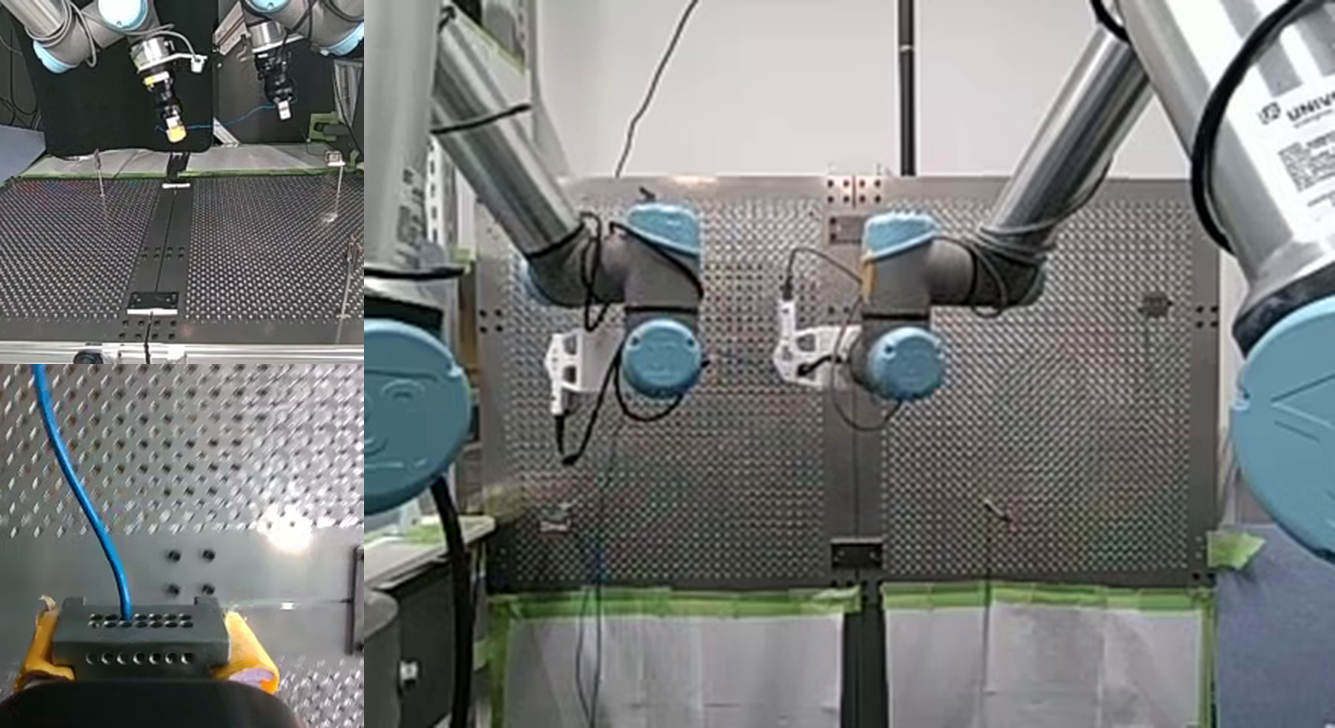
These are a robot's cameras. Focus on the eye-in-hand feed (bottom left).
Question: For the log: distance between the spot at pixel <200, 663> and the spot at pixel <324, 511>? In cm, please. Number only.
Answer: 36

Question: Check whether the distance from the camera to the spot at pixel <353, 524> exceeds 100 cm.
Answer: No

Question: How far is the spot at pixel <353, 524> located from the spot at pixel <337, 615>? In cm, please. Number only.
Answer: 8

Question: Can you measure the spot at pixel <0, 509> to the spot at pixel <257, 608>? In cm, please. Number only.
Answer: 24

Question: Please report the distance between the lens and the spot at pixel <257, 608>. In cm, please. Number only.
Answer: 45

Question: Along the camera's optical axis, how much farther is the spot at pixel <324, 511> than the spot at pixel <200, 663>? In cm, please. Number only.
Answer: 34

